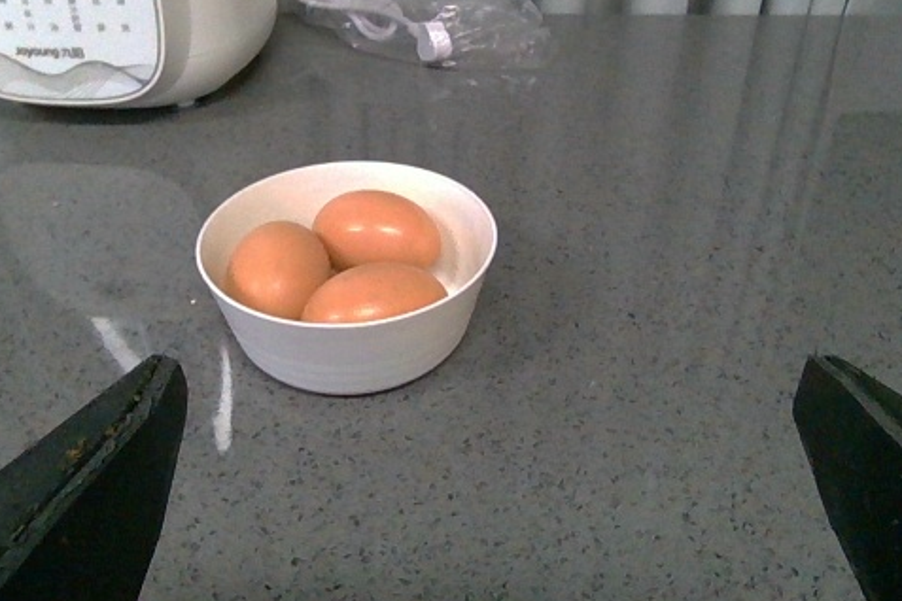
> How much farther forward along the gripper's axis is the white bowl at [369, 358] than the fingertips? Give it in centimeters. Round it.
~13 centimeters.
> How far from the tips of my gripper is the egg at [373, 291]? Give it in centimeters. Round it.
~17 centimeters.
> I need to center on the white bowl. Shift left or right?
Left.
